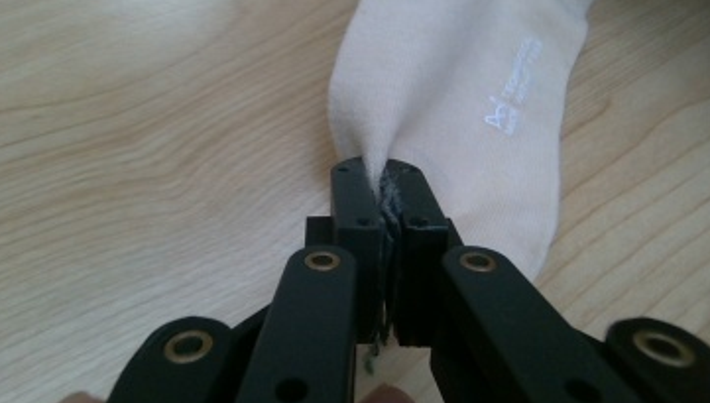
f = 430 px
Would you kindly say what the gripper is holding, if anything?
The gripper is pinching a piece of pale, cream-coloured fabric that looks like a sock.

I want to know how far the spot at pixel column 246, row 67 is from the camera. Use mm. Digits only.
133

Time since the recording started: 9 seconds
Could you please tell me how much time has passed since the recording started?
9 seconds have passed since the recording started.

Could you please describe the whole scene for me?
A black gripper with brass-coloured rings at its joints reaches in from the bottom of the view. Its closed jaws pinch a pale, cream-coloured fabric item with small white lettering, which looks like a sock. Beneath it is a light surface with a wood grain.

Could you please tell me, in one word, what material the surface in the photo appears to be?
Wood.

